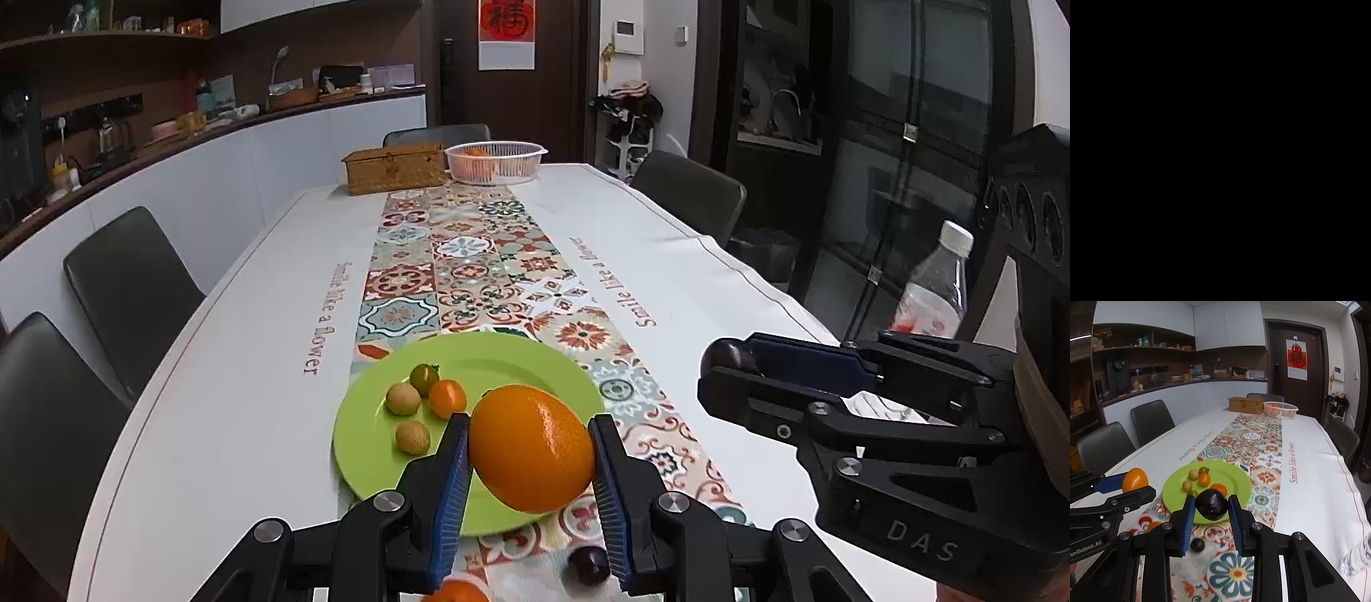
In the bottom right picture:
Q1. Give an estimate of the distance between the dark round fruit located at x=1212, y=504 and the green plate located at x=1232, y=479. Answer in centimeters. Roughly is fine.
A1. Between the dark round fruit located at x=1212, y=504 and the green plate located at x=1232, y=479, the distance is 26cm.

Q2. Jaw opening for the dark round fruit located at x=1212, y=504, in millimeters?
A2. To fit around the dark round fruit located at x=1212, y=504, the fingers should spread 25mm.

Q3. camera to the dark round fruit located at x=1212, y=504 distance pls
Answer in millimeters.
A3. The dark round fruit located at x=1212, y=504 is at a depth of 111mm.

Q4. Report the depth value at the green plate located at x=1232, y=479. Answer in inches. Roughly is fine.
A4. The z-distance from the camera to the green plate located at x=1232, y=479 is 15in.

